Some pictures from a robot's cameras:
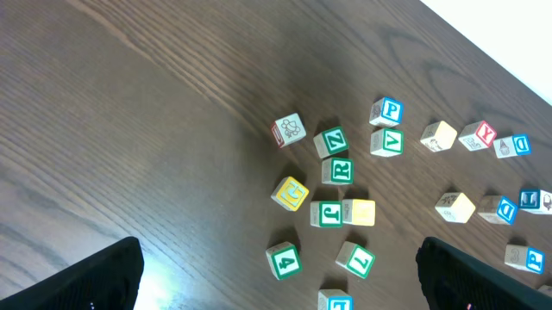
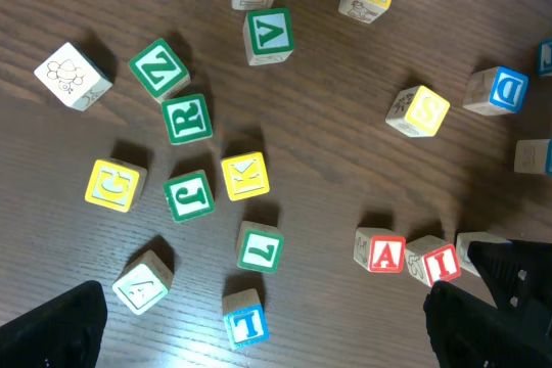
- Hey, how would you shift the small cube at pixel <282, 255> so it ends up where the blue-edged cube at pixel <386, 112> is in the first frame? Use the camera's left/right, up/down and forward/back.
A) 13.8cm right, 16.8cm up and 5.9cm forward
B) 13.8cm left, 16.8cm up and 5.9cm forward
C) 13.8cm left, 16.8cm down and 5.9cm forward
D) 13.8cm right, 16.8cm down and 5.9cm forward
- A) 13.8cm right, 16.8cm up and 5.9cm forward
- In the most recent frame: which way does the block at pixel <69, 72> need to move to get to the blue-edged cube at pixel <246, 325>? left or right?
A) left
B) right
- B) right
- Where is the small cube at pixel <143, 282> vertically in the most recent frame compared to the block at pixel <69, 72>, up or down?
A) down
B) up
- A) down
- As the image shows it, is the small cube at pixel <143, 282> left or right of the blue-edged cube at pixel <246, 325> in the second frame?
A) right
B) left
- B) left
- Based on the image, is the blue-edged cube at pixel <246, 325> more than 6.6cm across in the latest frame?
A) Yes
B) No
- B) No
